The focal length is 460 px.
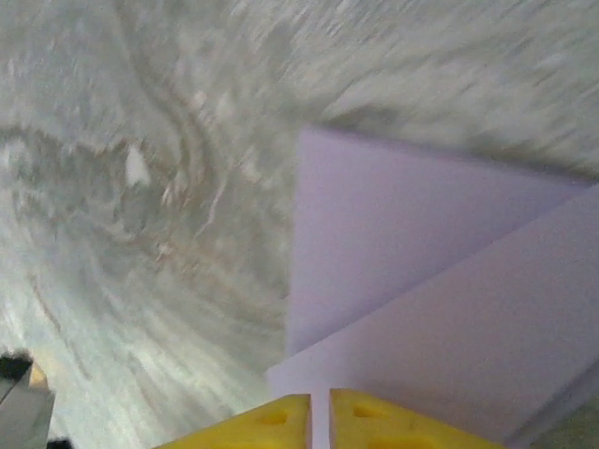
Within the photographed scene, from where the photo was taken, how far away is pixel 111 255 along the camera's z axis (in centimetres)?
22.8

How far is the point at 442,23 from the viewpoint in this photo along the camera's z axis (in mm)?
87

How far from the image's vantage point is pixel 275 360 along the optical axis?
0.142 m

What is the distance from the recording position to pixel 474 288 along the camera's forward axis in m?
0.087

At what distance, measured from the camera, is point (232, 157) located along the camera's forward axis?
14.3cm

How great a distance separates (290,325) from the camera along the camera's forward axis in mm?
134

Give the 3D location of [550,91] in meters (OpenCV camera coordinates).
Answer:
(0.042, -0.022, 0.075)

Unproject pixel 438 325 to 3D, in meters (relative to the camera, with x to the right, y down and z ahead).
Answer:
(0.029, 0.021, 0.094)

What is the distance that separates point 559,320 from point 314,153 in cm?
6.7

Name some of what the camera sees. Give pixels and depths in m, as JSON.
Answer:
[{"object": "paper", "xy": [432, 276], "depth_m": 0.096}]

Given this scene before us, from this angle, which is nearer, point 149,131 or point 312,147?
point 312,147

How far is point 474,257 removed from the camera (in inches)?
3.41

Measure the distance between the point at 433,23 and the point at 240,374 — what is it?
0.124 m

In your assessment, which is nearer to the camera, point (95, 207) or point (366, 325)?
point (366, 325)

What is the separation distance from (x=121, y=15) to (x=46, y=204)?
16.0 centimetres

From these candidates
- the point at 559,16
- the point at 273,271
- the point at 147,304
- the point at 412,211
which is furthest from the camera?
the point at 147,304

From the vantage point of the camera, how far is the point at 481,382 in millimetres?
89

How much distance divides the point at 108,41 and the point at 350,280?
152 mm
